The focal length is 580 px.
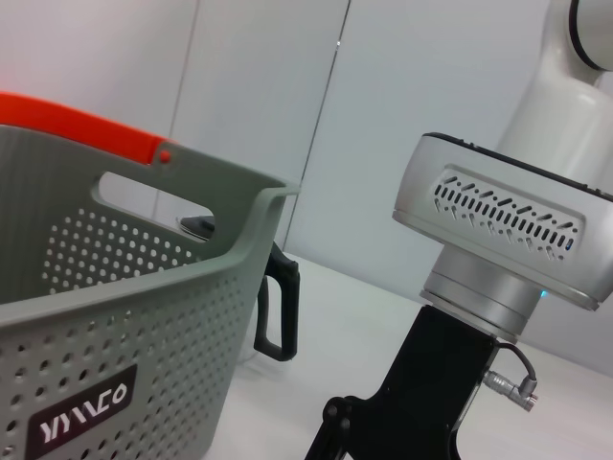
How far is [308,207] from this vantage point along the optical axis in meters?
0.968

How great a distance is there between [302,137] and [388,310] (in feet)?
1.006

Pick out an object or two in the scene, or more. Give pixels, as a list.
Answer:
- black looped handle (279, 307)

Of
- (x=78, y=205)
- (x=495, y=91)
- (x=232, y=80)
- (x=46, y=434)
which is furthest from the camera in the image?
(x=495, y=91)

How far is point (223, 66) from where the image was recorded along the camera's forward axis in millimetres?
688

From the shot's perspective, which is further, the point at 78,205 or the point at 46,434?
the point at 78,205

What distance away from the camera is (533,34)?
80.9 cm

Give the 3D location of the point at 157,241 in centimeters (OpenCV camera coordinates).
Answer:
(-10.7, 0.6, 43.7)

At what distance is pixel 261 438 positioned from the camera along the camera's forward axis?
43.3 centimetres

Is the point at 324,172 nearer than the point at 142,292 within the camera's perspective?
No

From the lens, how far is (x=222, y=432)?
427mm

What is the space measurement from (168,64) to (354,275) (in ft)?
1.558

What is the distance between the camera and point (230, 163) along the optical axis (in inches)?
15.93

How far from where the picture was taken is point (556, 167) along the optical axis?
0.294 meters

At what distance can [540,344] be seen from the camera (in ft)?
2.756

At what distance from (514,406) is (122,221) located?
440 millimetres

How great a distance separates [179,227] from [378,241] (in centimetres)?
47.2

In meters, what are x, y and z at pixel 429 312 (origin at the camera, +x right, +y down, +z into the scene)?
(0.068, 0.042, 0.308)
